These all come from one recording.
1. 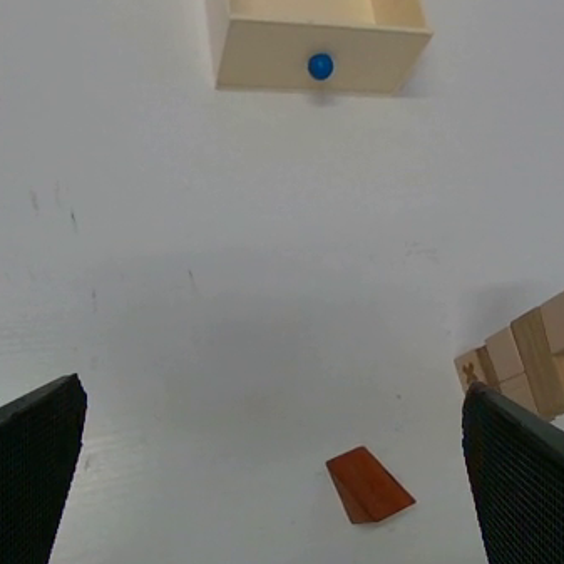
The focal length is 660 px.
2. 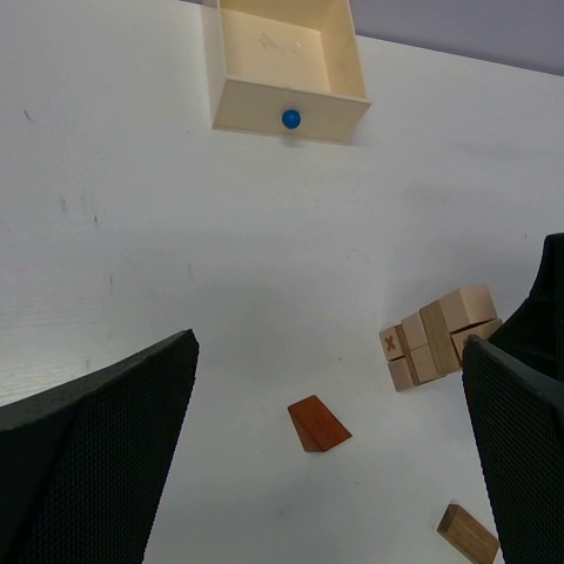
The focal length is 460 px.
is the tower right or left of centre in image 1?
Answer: right
